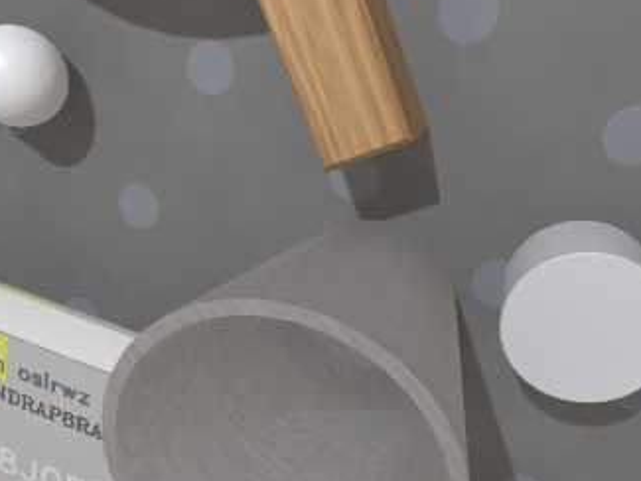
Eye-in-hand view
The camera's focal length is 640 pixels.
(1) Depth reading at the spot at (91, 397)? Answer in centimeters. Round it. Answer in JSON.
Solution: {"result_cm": 20}
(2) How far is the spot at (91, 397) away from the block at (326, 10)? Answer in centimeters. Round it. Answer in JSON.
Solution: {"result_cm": 14}
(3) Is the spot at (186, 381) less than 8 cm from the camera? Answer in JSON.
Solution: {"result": false}
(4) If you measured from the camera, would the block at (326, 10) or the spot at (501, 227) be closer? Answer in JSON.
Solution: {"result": "block at (326, 10)"}
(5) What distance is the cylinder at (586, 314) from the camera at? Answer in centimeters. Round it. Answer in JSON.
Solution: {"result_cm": 15}
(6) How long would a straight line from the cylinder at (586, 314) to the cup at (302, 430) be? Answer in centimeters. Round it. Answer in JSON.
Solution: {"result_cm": 8}
